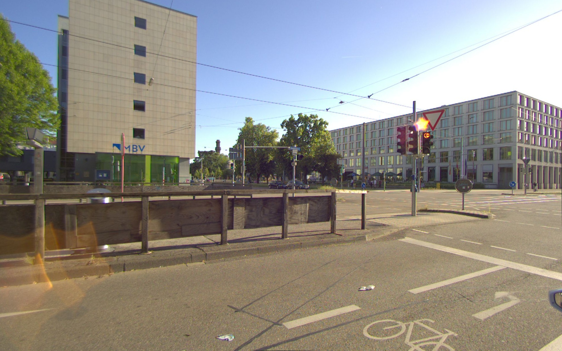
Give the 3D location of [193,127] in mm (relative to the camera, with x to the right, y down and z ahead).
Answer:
(-12120, -6522, 39135)

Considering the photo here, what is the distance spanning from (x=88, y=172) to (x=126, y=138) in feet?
18.0

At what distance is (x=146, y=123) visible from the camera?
119 feet

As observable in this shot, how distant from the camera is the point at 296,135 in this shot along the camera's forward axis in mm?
67477

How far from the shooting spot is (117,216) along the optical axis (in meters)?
4.86

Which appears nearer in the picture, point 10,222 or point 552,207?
point 10,222

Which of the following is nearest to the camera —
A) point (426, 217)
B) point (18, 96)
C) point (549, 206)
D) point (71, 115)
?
point (426, 217)

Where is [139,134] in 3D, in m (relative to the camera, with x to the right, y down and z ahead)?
(-19.88, -5.80, 39.85)

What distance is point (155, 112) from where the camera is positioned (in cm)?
3669

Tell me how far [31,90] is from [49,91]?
2.09 m

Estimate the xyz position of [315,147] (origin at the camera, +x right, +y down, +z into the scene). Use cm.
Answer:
(676, -597, 5916)

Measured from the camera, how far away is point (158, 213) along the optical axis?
519cm

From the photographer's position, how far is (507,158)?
7063 centimetres

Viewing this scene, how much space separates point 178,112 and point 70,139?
482 inches

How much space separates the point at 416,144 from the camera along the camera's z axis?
11.6 m

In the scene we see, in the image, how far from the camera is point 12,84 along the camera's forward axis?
2233 centimetres

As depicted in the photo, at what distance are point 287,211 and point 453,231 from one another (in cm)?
499

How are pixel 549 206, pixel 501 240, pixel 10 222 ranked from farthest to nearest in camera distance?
pixel 549 206, pixel 501 240, pixel 10 222

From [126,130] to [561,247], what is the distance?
38.8 metres

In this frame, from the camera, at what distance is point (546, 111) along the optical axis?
79.7 m

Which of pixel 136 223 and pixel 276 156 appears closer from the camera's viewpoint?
pixel 136 223

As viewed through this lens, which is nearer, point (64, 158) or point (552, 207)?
point (552, 207)

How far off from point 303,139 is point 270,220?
201 feet
